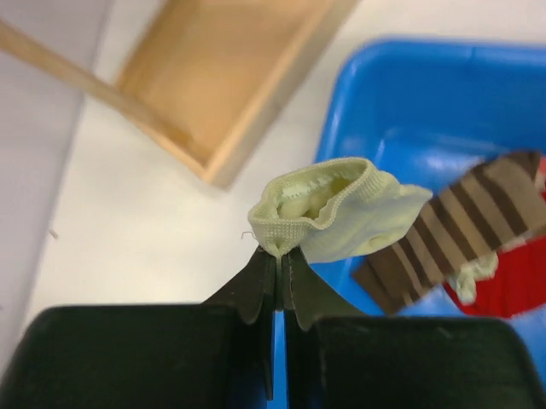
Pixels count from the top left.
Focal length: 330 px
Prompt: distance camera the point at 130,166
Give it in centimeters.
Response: Approximately 52.1 cm.

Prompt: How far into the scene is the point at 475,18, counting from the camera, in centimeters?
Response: Looks like 37.6 cm.

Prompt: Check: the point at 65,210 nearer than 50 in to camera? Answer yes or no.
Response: Yes

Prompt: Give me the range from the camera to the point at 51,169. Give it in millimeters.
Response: Around 556 mm.

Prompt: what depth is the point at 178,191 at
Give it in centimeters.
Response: I'd say 48.3 cm.

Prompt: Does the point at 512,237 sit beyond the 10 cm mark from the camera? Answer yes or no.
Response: Yes

